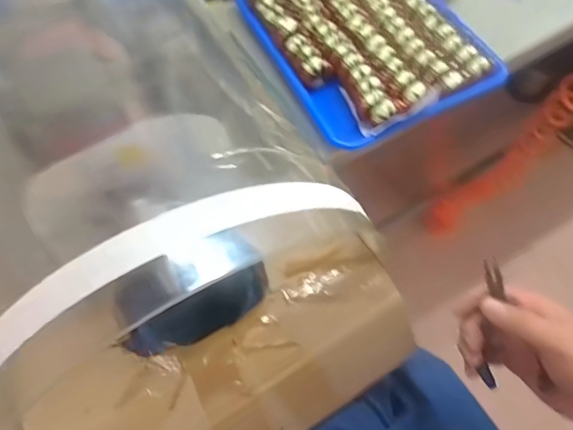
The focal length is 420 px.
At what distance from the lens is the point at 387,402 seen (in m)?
0.470

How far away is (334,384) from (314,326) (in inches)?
2.36

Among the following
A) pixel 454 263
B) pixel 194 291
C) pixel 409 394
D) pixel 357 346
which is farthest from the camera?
pixel 454 263

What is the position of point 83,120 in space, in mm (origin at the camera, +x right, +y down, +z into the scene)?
(-158, -74, 331)

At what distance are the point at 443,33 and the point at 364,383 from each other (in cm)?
41.8

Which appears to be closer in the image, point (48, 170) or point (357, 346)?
point (48, 170)

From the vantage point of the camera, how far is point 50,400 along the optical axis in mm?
370

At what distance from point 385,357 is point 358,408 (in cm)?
6.8

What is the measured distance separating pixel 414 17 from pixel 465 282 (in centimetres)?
91.4

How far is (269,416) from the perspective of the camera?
39.1cm

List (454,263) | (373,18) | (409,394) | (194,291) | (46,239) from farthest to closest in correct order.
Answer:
(454,263) → (373,18) → (409,394) → (46,239) → (194,291)

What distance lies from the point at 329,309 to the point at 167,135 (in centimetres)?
21.8

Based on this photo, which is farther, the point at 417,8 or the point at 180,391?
the point at 417,8

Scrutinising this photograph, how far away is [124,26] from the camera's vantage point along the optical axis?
1.554 feet

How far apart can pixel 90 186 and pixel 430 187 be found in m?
0.908

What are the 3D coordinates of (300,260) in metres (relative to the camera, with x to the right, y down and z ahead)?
(0.014, 0.045, 0.424)

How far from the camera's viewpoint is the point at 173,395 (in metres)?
0.380

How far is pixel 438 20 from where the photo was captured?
1.694 feet

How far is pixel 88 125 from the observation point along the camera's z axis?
33.2 cm

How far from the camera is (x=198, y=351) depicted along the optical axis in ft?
1.290

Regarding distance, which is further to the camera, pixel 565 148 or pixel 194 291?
pixel 565 148

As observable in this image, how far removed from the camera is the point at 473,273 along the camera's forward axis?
1212 millimetres

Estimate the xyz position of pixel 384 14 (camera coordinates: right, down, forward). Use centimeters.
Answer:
(12.5, -25.7, 52.9)
